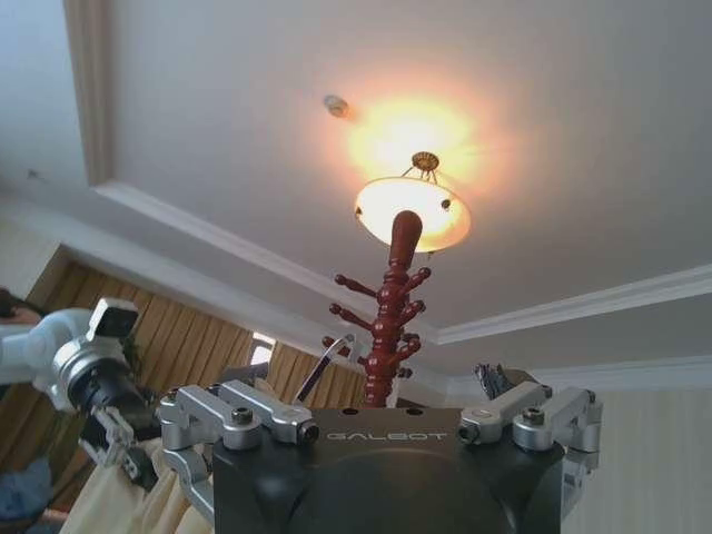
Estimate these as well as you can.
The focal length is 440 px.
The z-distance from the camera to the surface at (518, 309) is 356.6 cm.
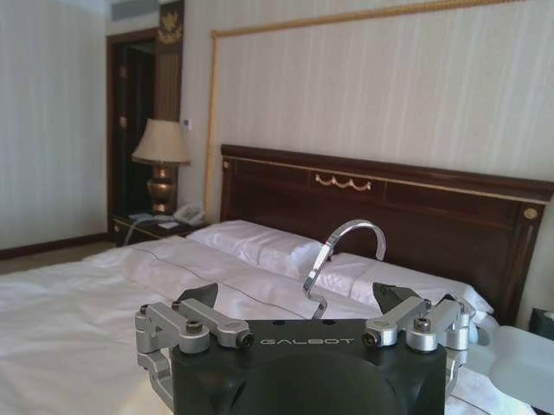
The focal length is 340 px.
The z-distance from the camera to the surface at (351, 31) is 190.7 cm.
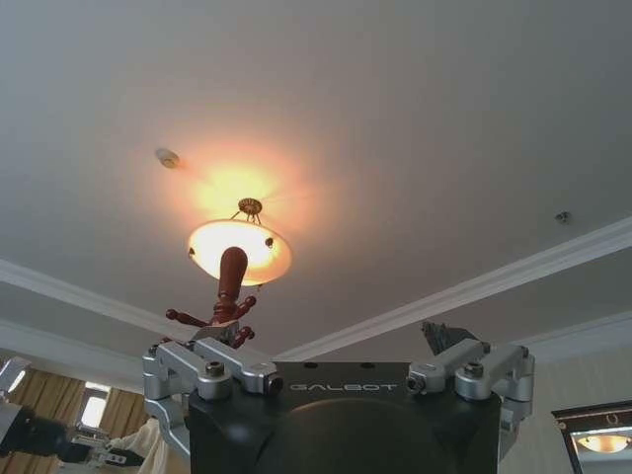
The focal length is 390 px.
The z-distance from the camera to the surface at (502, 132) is 182.9 cm.
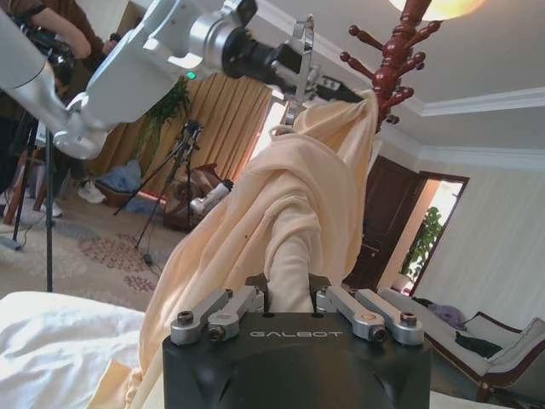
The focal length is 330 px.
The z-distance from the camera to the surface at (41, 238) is 223.7 cm.
